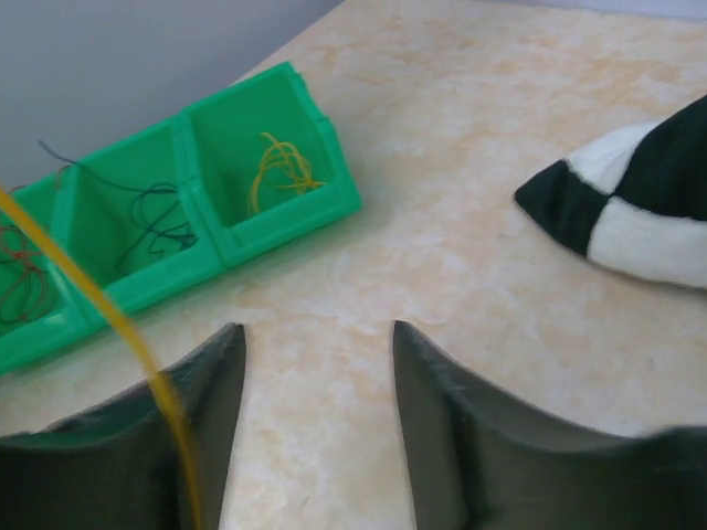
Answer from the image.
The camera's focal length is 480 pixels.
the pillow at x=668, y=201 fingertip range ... 222 mm.
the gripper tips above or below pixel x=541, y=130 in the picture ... Below.
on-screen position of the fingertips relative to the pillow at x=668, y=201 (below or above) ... Below.
